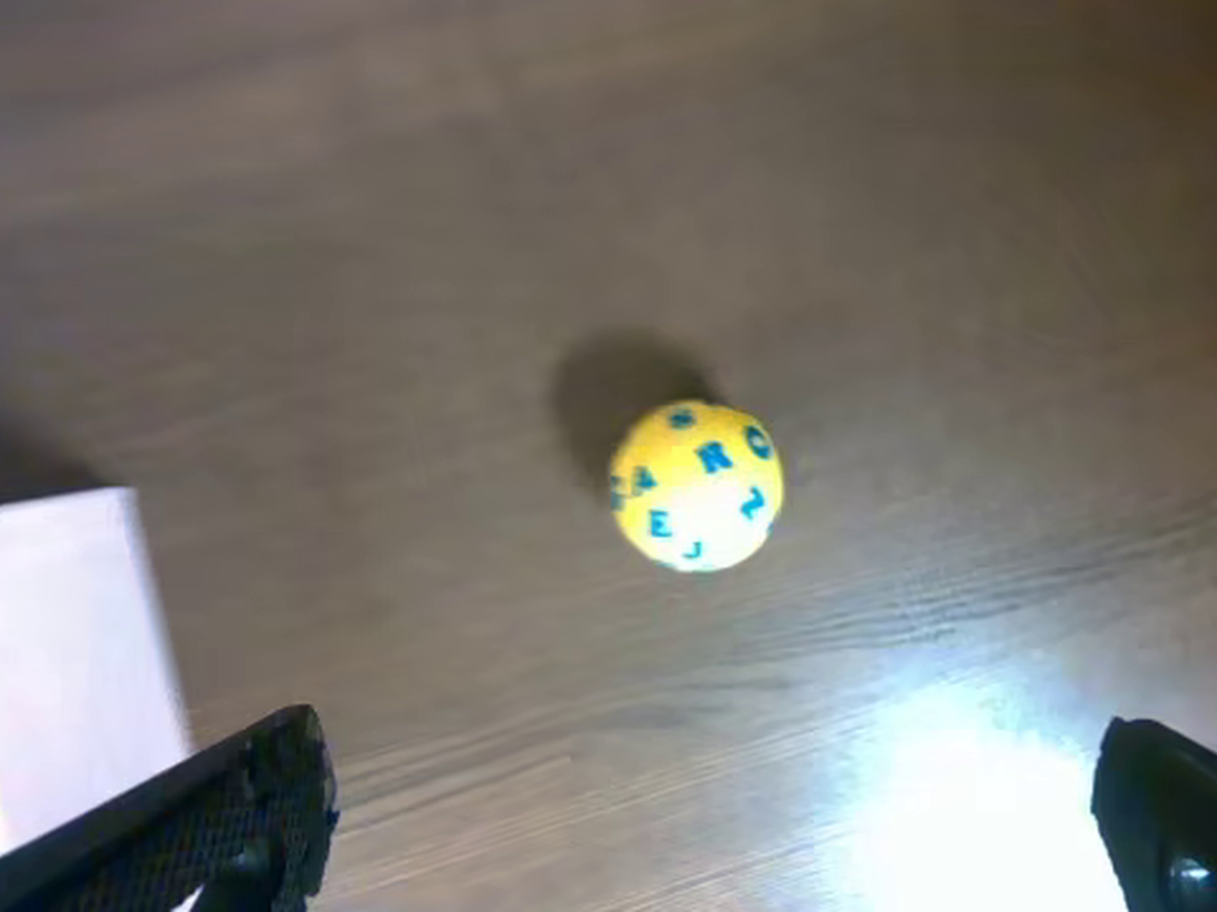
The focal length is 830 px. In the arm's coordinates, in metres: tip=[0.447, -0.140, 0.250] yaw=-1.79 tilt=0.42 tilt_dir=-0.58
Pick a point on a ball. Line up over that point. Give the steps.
Ball: pixel (695, 469)
Where the gripper would land: (640, 527)
Gap right in the picture ≈ 0.019 m
Gap up in the picture ≈ 0.022 m
Picture right, in the arm's axes = (cos(yaw), sin(yaw)) = (cos(-1.79), sin(-1.79)) = (-0.217, -0.976)
Picture up, in the arm's axes = (-sin(yaw), cos(yaw)) = (0.976, -0.217)
Move = gap right × picture right + gap up × picture up = 0.019 × (-0.217, -0.976) + 0.022 × (0.976, -0.217) = (0.017, -0.023) m
Goal = tip + move = (0.447, -0.140) + (0.017, -0.023) = (0.464, -0.163) m
Length of the move = √(0.017² + (-0.023)²) = 0.029 m
Lined up before moving (within 0.02 m)? 0.029 ≥ 0.02, so no
